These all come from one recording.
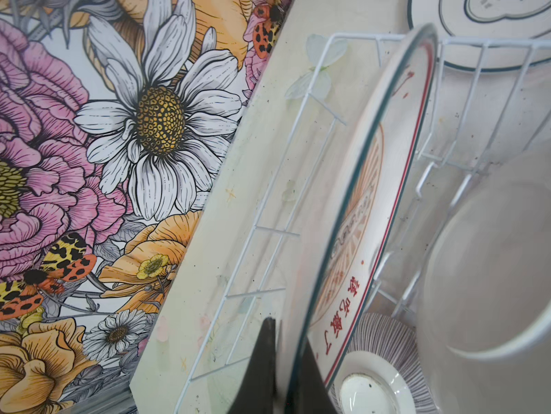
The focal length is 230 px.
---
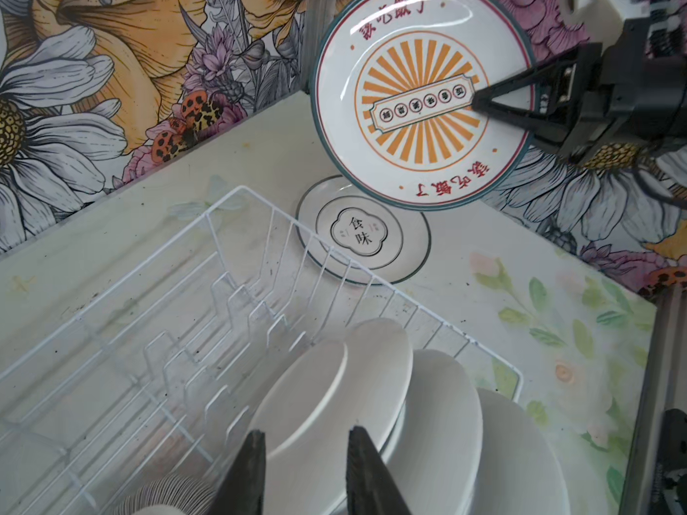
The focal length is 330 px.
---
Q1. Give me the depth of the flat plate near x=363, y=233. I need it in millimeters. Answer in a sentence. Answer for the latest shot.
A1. Along the camera's viewing axis, the flat plate near x=363, y=233 is 504 millimetres out.

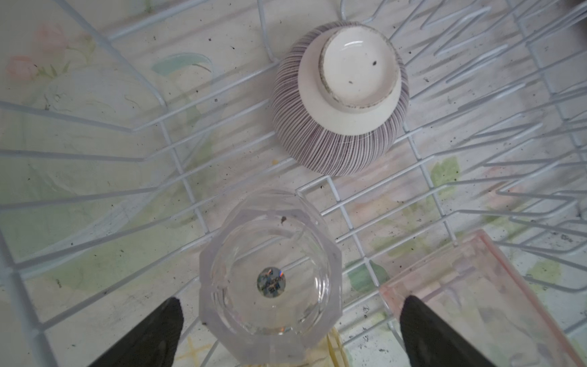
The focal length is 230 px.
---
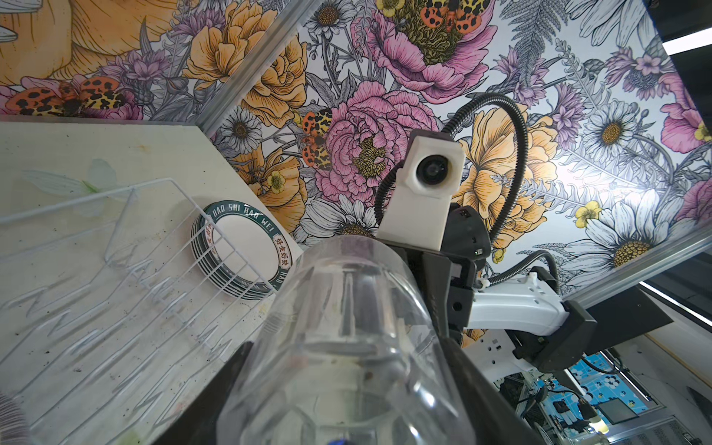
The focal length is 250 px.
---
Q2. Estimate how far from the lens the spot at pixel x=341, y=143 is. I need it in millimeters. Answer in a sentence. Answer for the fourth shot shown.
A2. The camera is separated from the spot at pixel x=341, y=143 by 695 millimetres.

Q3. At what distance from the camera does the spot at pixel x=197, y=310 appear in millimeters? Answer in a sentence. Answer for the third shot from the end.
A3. The depth of the spot at pixel x=197, y=310 is 393 millimetres.

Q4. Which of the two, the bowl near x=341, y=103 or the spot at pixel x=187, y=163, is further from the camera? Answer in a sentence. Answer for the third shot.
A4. When the bowl near x=341, y=103 and the spot at pixel x=187, y=163 are compared by camera distance, the farther is the spot at pixel x=187, y=163.

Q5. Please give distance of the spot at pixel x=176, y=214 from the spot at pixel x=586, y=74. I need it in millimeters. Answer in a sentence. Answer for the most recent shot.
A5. The direct distance between the spot at pixel x=176, y=214 and the spot at pixel x=586, y=74 works out to 915 millimetres.

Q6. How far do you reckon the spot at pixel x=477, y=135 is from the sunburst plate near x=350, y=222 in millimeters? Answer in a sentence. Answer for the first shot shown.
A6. The actual distance between the spot at pixel x=477, y=135 and the sunburst plate near x=350, y=222 is close to 198 millimetres.

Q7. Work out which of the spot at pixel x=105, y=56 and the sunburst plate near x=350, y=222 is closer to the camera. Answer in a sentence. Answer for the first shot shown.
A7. The nearer to the camera, of the spot at pixel x=105, y=56 and the sunburst plate near x=350, y=222, is the sunburst plate near x=350, y=222.

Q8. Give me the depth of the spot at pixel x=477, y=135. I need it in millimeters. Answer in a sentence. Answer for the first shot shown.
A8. Measured from the camera, the spot at pixel x=477, y=135 is 234 millimetres away.

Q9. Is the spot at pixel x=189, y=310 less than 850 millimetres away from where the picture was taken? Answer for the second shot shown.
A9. Yes.

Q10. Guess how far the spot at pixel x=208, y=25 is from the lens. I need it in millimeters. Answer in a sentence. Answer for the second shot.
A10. The depth of the spot at pixel x=208, y=25 is 480 millimetres.

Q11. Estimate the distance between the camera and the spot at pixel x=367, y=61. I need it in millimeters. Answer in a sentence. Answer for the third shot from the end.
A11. The depth at the spot at pixel x=367, y=61 is 329 millimetres.

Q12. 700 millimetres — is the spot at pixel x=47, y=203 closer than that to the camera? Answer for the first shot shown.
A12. Yes.

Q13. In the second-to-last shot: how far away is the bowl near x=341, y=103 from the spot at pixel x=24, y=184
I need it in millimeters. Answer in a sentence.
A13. The segment joining the spot at pixel x=24, y=184 and the bowl near x=341, y=103 has a length of 282 millimetres.

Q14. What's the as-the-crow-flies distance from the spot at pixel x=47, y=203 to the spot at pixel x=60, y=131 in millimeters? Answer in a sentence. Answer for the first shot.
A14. Measured point to point, the spot at pixel x=47, y=203 and the spot at pixel x=60, y=131 are 99 millimetres apart.

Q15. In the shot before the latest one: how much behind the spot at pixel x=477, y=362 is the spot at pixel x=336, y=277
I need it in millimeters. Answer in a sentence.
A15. With the spot at pixel x=477, y=362 set to zero depth, the spot at pixel x=336, y=277 sits at 38 millimetres.

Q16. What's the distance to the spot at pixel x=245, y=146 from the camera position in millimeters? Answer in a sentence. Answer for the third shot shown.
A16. In camera coordinates, the spot at pixel x=245, y=146 has a depth of 188 millimetres.

